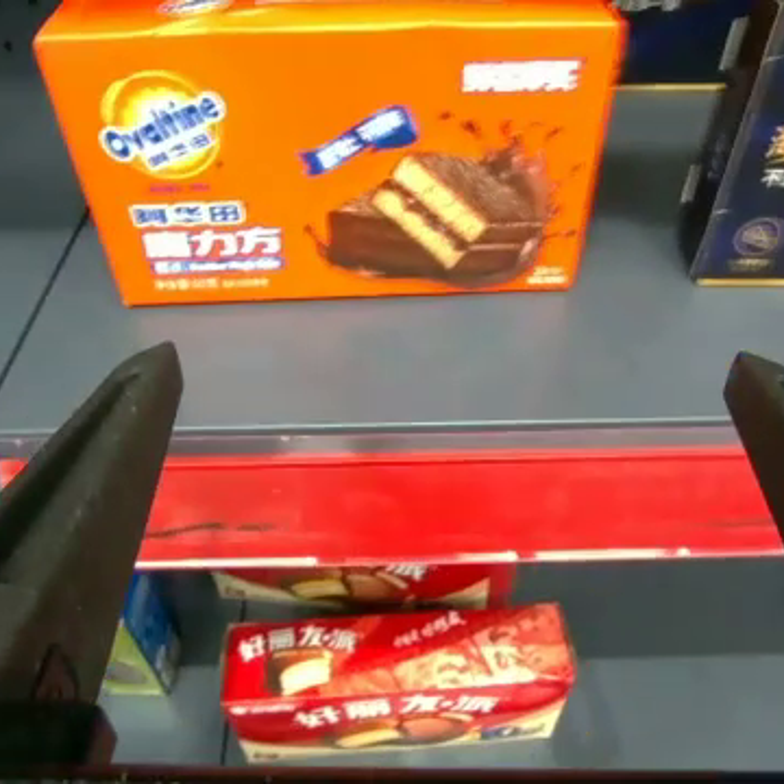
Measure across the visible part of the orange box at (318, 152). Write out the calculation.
Physical size ≈ 17.1 cm
Endpoints: (70, 152), (597, 152)
Size in the image = 597 - 70 = 527 px
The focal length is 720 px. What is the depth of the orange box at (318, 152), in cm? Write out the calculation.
Distance from the camera = focal length * physical size / size in the image = 720 * 17.1 / 527 = 23.4 cm
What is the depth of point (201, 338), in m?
0.264
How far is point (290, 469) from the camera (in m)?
0.229
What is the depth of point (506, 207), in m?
0.251
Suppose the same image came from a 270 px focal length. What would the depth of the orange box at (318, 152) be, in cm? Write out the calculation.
Distance from the camera = focal length * physical size / size in the image = 270 * 17.1 / 527 = 8.8 cm
